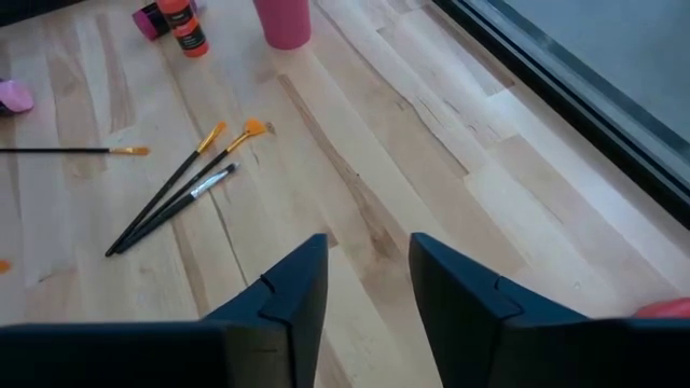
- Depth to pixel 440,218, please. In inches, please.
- The camera is 12.6 inches from pixel 440,218.
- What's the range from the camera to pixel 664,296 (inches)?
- 10.9 inches from the camera.
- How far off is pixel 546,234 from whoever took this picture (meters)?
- The camera is 0.307 meters from pixel 546,234.
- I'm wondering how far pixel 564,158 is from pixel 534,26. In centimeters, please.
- Close to 170.6 centimeters.
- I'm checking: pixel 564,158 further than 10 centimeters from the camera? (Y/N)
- Y
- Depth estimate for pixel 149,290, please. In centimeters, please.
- Roughly 30.2 centimeters.
